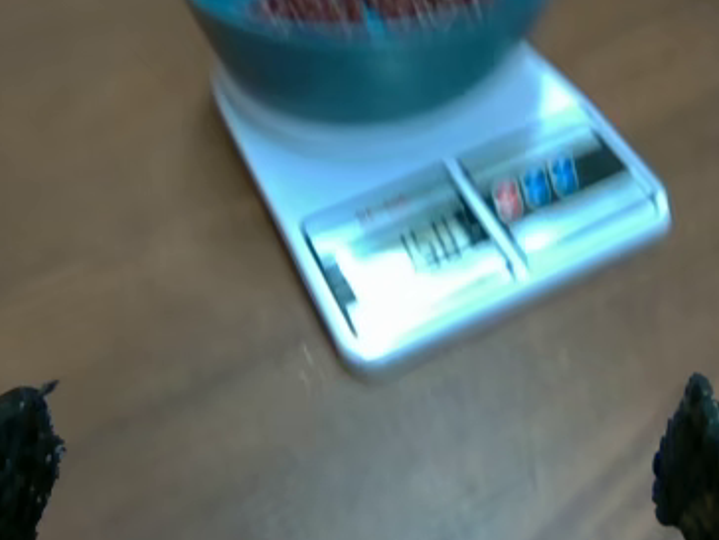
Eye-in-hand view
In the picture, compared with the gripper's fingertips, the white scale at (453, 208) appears higher.
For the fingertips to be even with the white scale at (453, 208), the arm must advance 157 mm.
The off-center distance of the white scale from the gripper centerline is 33 mm right.
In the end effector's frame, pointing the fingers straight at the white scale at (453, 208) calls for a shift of 33 mm right and 43 mm down.
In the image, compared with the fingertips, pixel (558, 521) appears lower.
